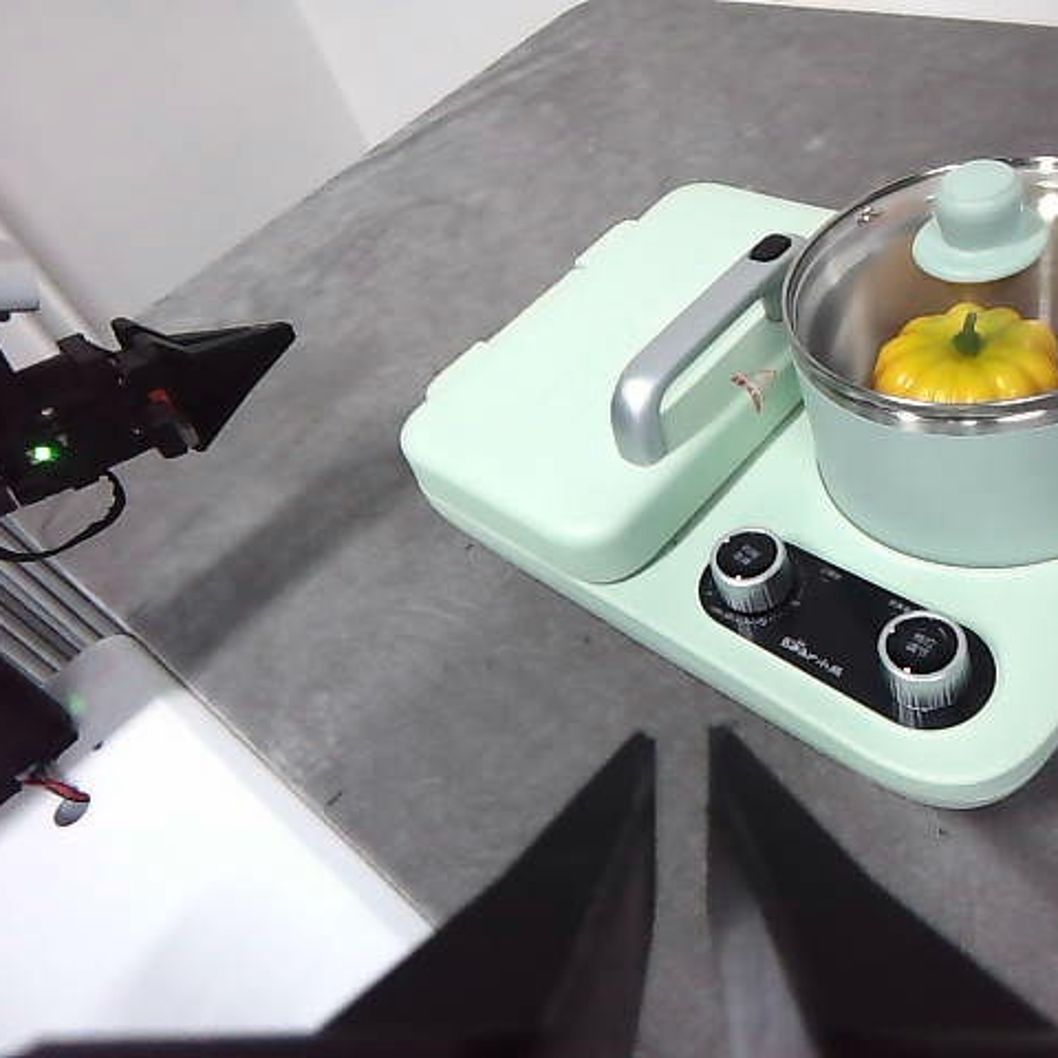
the knob at [750, 563] width estimate:
3.2 centimetres
depth to the knob at [750, 563]:
41.7 centimetres
